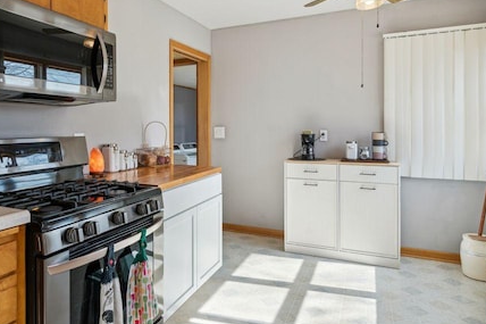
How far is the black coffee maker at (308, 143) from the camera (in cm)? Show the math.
Edges: (308, 130), (308, 160)
Actual size ≈ 30.2 cm
Apparent size = 160 − 130 = 30 px
Focal length ≈ 350 px
Distance = focal length × actual size ÷ apparent size = 350 × 30.2 ÷ 30 = 352.3 cm
